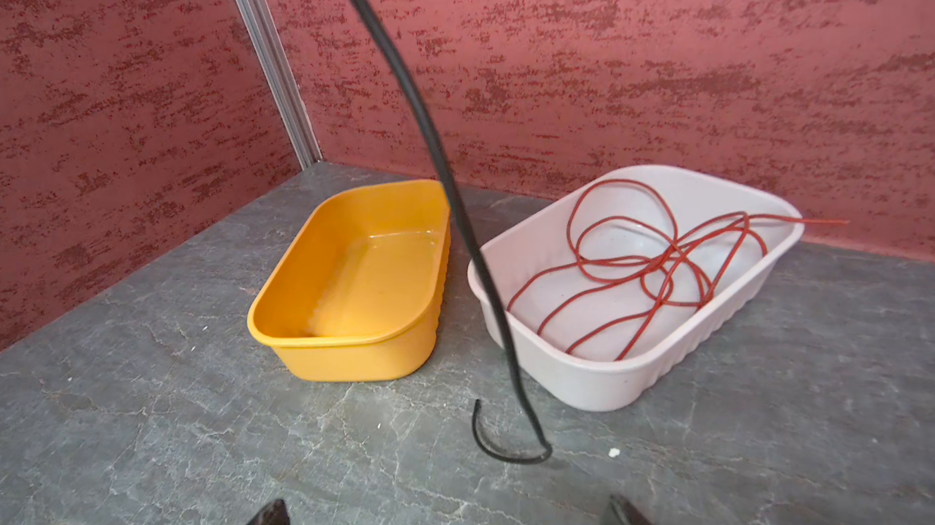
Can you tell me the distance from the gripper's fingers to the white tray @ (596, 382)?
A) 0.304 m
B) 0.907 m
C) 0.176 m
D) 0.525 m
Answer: C)
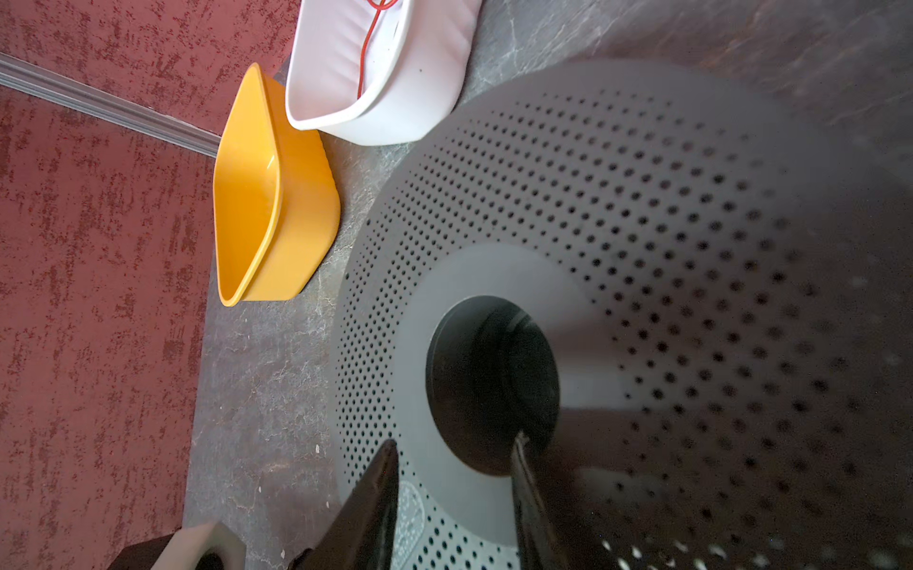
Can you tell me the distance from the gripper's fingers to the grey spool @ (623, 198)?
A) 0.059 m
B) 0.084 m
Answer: B)
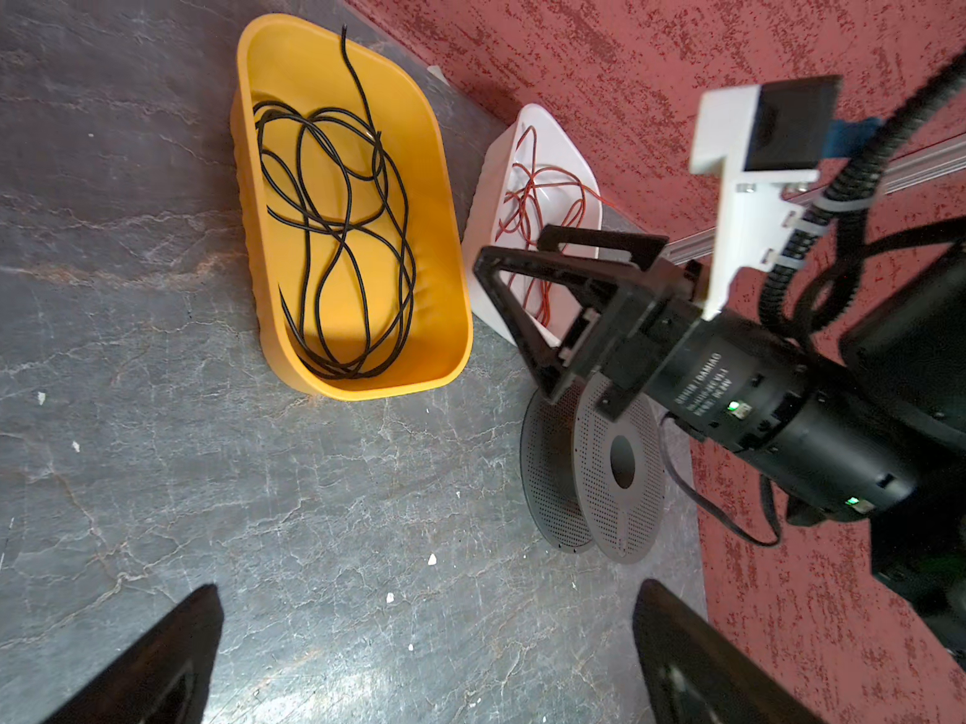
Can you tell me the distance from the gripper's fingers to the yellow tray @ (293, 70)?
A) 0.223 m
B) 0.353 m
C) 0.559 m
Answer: B)
